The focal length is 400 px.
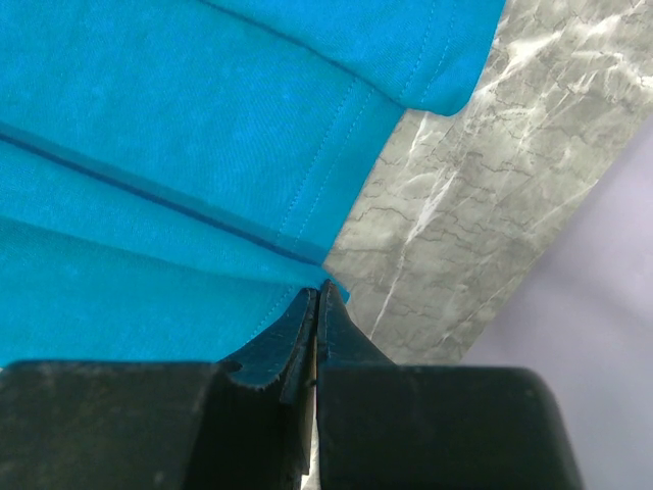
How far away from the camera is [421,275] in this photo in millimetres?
164

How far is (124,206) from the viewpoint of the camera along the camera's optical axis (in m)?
0.133

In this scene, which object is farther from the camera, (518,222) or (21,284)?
(518,222)

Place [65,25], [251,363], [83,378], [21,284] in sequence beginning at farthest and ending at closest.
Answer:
1. [21,284]
2. [65,25]
3. [251,363]
4. [83,378]

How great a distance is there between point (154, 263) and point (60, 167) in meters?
0.043

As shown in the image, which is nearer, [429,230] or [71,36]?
[71,36]

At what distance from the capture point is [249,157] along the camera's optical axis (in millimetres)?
136

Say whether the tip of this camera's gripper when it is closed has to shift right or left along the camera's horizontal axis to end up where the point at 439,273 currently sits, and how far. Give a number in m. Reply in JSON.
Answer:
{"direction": "right", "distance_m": 0.048}

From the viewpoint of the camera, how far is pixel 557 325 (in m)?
0.187

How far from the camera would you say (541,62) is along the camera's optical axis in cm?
13.8

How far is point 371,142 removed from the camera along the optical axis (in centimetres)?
13.9

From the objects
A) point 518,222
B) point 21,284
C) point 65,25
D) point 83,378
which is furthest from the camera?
point 518,222

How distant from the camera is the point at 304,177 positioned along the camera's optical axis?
140 millimetres

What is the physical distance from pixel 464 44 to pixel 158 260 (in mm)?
126

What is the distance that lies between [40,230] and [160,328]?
5.3 centimetres

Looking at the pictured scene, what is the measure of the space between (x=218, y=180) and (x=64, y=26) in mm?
61

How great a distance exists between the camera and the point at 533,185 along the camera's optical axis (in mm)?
157

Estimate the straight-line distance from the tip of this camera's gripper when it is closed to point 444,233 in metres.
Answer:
0.054

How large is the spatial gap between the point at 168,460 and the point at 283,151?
11.7 centimetres

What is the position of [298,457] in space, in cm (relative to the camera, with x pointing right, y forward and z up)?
(-0.6, 7.0, -3.7)

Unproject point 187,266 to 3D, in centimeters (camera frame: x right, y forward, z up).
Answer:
(-5.3, 14.3, -0.8)

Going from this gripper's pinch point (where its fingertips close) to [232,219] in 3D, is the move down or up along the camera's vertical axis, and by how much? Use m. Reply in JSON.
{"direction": "up", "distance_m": 0.027}

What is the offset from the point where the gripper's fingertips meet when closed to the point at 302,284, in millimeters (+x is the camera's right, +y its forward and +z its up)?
(-7, 1, 3)

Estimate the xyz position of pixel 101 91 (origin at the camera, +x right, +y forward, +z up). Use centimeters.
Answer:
(-7.3, 12.4, 4.7)

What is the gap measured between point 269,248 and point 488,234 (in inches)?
3.44

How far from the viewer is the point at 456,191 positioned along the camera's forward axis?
0.499 feet
